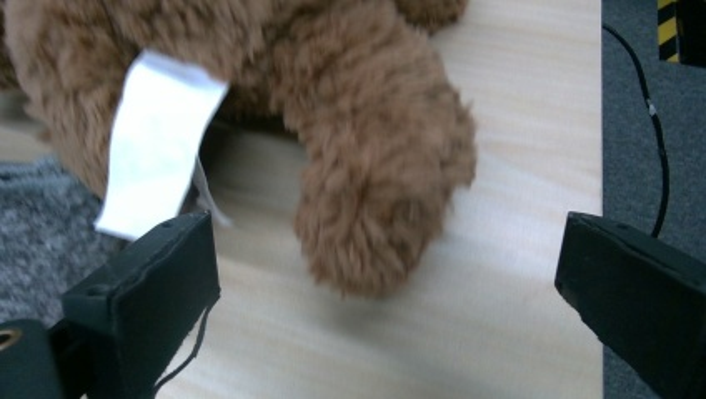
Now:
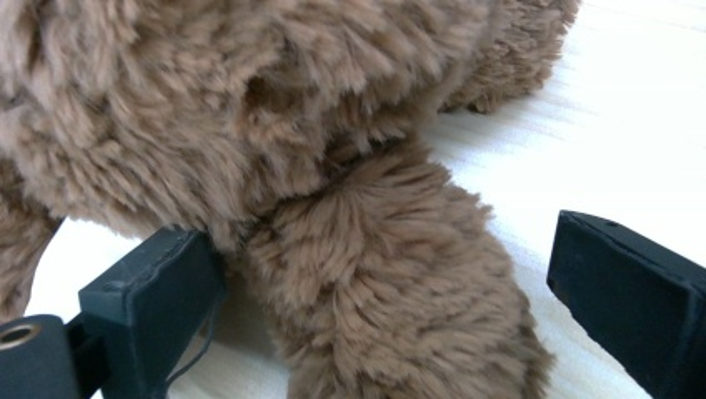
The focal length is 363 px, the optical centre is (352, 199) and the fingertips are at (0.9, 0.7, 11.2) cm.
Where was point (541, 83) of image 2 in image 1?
[463, 11]
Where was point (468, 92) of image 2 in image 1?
[411, 6]
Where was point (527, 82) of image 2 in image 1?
[452, 6]
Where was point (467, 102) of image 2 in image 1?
[412, 18]
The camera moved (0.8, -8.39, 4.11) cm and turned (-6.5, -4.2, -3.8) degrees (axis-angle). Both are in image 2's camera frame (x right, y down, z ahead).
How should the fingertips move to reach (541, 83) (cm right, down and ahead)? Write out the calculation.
In image 1: (463, 11)
Lens distortion: small
Without the rotation = (463, 11) rotated by (6.5, 4.2, 3.8) degrees = (517, -41)
Disparity in y = -41 − 83 = -124 px
Pixels from centre = -41 − 199 = -240 px
Depth = (focal length × move down − pixels from centre × move ahead) / disparity = (363 × (-8.39) − (-240) × 4.11) / (-124) = (-3045.57 − (-986.4)) / (-124) = -2059.17 / (-124) = 16.6 cm
Right of the camera ≈ 8.8 cm
Down from the camera ≈ -5.3 cm
From the fingertips = (right, down, depth) − fingertips = (8.8, -5.3, 16.6) − (0.9, 0.7, 11.2) = (7.9, -6.0, 5.4) cm
Would closing now pinch that exact spot? no
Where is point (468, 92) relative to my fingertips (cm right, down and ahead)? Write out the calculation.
In image 1: (411, 6)
Lens distortion: small
Without the rotation = (411, 6) rotated by (6.5, 4.2, 3.8) degrees = (459, -49)
Disparity in y = -49 − 92 = -141 px
Pixels from centre = -49 − 199 = -248 px
Depth = (focal length × move down − pixels from centre × move ahead) / disparity = (363 × (-8.39) − (-248) × 4.11) / (-141) = (-3045.57 − (-1019.28)) / (-141) = -2026.29 / (-141) = 14.4 cm
Right of the camera = (x − centre x) × depth / focal length = (468 − 352) × 14.4 / 363 = 4.6 cm
Down from the camera = (y − centre y) × depth / focal length = (92 − 199) × 14.4 / 363 = -4.2 cm
From the fingertips = (right, down, depth) − fingertips = (4.6, -4.2, 14.4) − (0.9, 0.7, 11.2) = (3.7, -4.9, 3.2) cm
Would closing now pinch that exact spot? no
